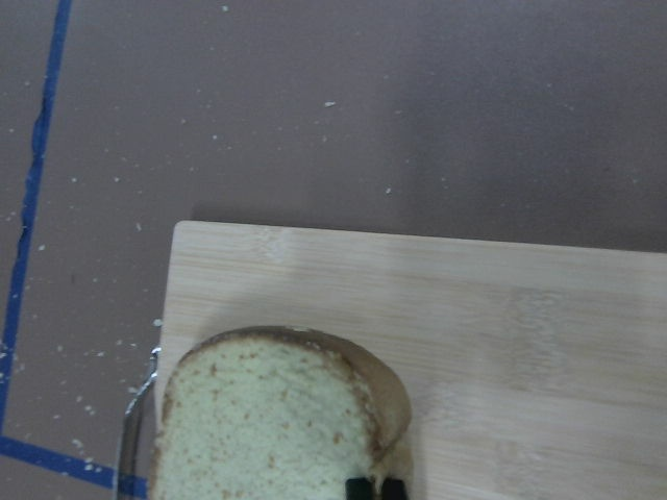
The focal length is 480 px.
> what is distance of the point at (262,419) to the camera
approx. 0.163 m
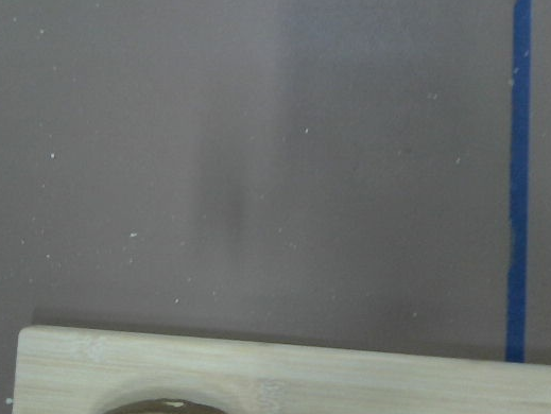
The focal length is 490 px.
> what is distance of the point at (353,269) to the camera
approx. 0.299 m
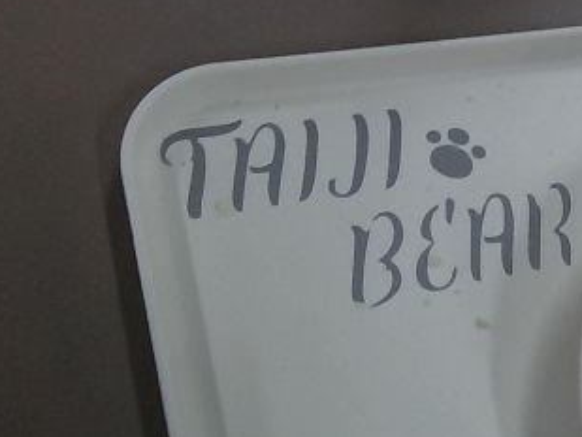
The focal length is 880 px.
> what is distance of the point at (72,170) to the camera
approx. 0.278 m
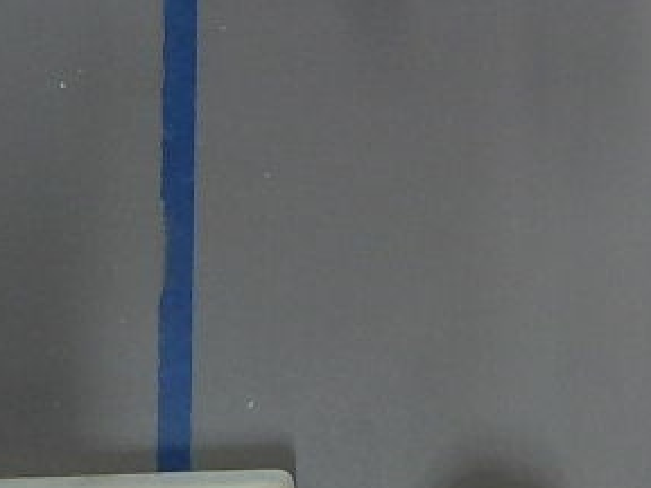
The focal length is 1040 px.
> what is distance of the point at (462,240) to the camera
approx. 0.316 m
